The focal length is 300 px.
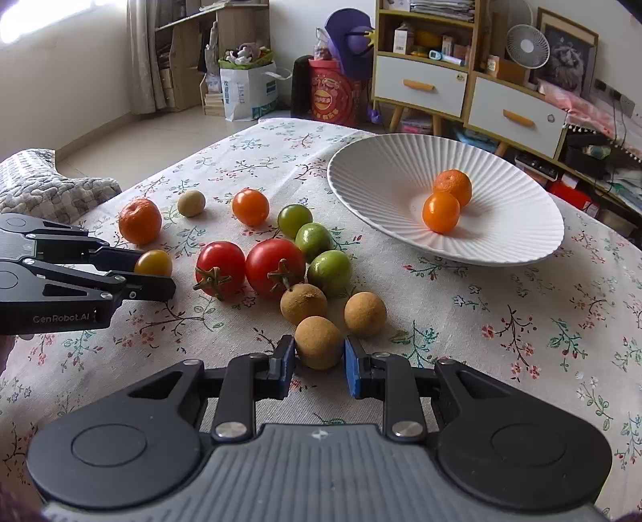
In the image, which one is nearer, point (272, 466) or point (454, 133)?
point (272, 466)

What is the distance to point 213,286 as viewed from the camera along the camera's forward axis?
0.575 ft

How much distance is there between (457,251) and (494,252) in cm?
3.2

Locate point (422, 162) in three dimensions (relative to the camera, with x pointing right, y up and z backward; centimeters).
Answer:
(10.9, 11.5, -28.4)

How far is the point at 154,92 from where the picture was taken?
1.61 metres

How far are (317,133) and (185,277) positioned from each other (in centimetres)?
29.9

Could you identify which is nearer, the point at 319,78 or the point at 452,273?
the point at 452,273

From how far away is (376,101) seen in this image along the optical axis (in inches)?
43.70

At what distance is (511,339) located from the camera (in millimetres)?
167

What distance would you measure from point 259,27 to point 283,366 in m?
1.97

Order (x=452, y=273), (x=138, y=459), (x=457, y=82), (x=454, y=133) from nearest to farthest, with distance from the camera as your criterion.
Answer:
1. (x=138, y=459)
2. (x=452, y=273)
3. (x=457, y=82)
4. (x=454, y=133)

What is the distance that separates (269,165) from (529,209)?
0.927 feet

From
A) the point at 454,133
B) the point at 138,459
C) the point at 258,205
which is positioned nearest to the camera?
the point at 138,459

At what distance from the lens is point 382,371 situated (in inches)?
3.78

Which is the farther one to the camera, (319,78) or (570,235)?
(319,78)

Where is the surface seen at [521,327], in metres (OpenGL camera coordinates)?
(0.144, -0.038, -0.174)

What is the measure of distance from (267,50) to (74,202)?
4.872ft

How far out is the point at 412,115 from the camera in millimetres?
1086

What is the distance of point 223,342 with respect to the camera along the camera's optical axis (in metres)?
0.17

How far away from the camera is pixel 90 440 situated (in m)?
0.04

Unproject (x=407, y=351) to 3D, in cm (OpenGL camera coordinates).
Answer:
(5.1, -4.6, -16.4)

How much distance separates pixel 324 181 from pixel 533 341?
23.6 cm

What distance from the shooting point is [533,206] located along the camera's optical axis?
216mm
